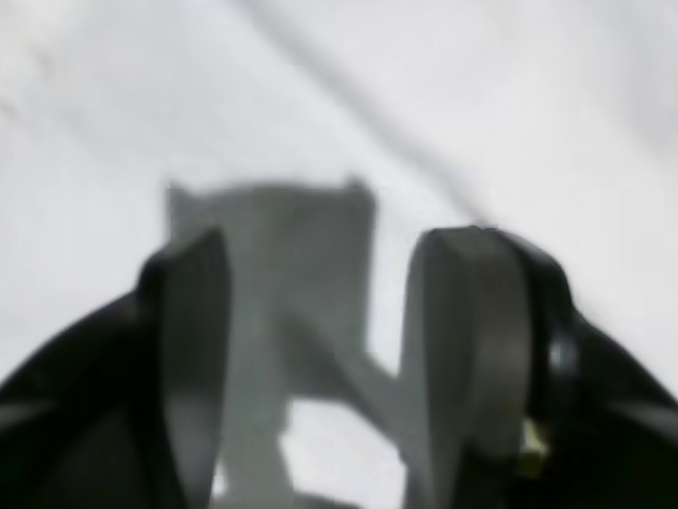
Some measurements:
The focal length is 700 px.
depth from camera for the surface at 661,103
16.5 centimeters

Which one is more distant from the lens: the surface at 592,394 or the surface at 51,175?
The surface at 51,175

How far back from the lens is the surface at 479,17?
17.7 centimeters

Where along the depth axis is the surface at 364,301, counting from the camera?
16.5 centimeters

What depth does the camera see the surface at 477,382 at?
8.5 centimeters

